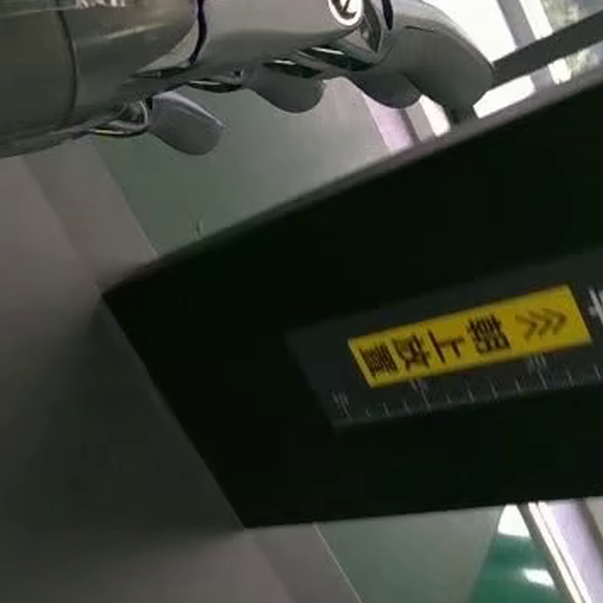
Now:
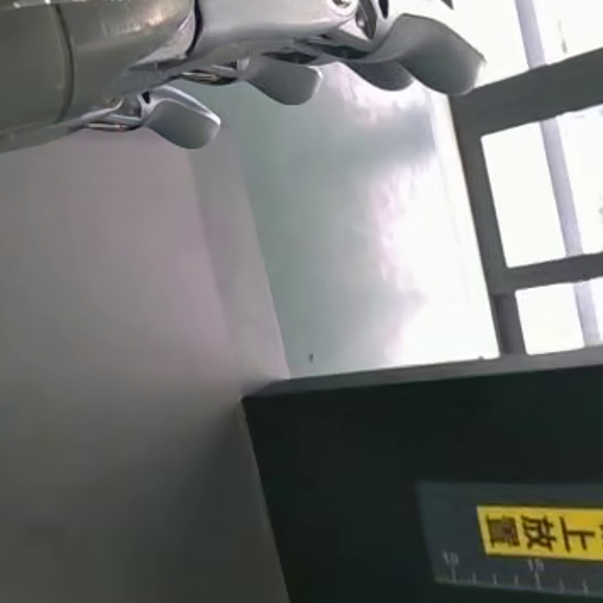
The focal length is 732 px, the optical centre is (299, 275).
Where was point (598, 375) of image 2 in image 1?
[420, 167]
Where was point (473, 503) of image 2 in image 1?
[344, 339]
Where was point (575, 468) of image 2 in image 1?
[426, 275]
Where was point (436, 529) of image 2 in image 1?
[319, 374]
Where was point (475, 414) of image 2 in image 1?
[317, 245]
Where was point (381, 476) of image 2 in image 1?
[254, 335]
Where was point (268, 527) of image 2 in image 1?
[176, 412]
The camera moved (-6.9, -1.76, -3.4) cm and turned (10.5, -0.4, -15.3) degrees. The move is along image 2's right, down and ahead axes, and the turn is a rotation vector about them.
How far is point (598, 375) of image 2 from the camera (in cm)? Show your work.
Match in image 1: (420, 167)
Lens distortion: small
With the camera's turn undone = (420, 167) rotated by (-10.5, 0.4, 15.3) degrees = (431, 336)
Shift in x = 431 − 598 = -167 px
Pixels from centre = 431 − 299 = 132 px
Depth = (focal length × move right − pixels from centre × move ahead) ÷ shift = (732 × (-6.9) − 132 × (-3.4)) ÷ (-167) = (-5050.8 − (-448.8)) ÷ (-167) = -4602 ÷ (-167) = 27.6 cm
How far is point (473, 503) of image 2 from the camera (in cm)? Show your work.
Match in image 1: (344, 339)
Lens distortion: small
With the camera's turn undone = (344, 339) rotated by (-10.5, 0.4, 15.3) degrees = (313, 487)
Shift in x = 313 − 473 = -160 px
Pixels from centre = 313 − 299 = 14 px
Depth = (focal length × move right − pixels from centre × move ahead) ÷ shift = (732 × (-6.9) − 14 × (-3.4)) ÷ (-160) = (-5050.8 − (-47.6)) ÷ (-160) = -5003.2 ÷ (-160) = 31.3 cm
